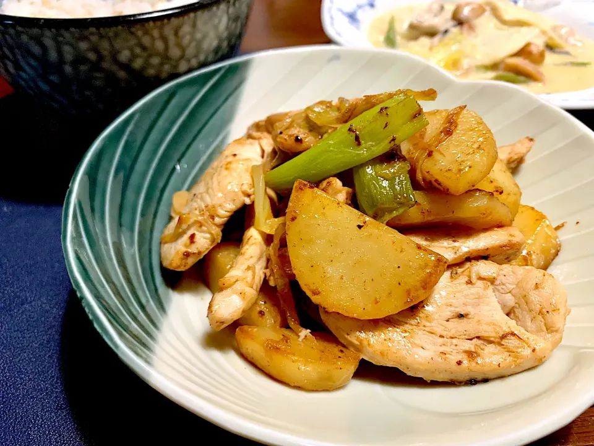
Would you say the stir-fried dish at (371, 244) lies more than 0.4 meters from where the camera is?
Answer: nope
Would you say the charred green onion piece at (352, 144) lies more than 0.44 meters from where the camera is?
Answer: nope
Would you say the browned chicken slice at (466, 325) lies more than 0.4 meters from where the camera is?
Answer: nope
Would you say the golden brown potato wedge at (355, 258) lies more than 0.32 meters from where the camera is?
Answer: nope
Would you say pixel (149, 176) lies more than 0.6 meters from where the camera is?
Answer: nope
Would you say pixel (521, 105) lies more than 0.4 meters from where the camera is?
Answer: nope
